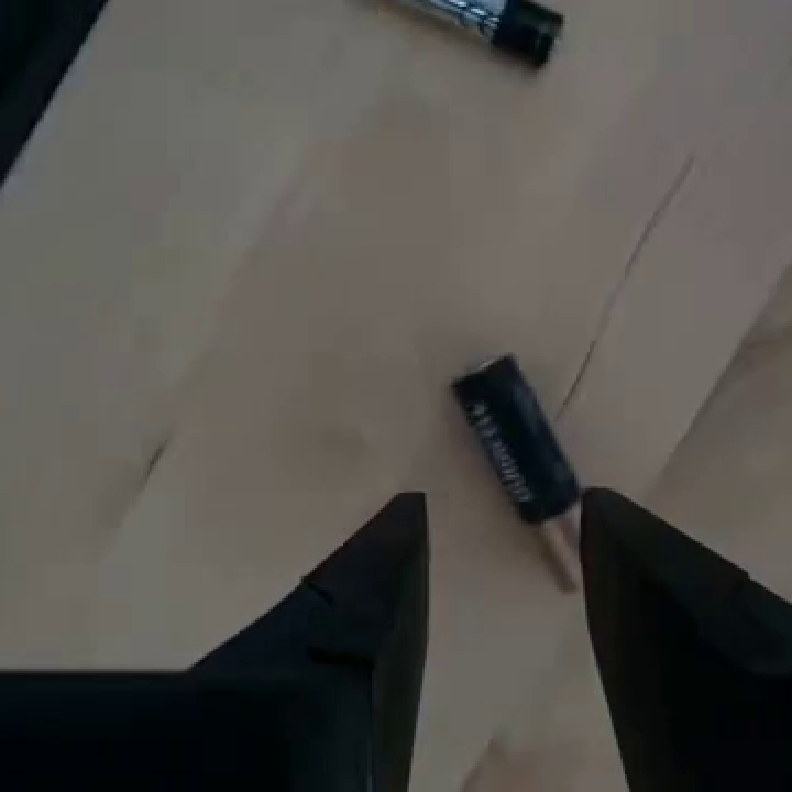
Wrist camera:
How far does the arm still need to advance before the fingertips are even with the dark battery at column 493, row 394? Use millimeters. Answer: 41
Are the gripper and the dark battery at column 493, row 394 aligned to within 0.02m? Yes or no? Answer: Yes
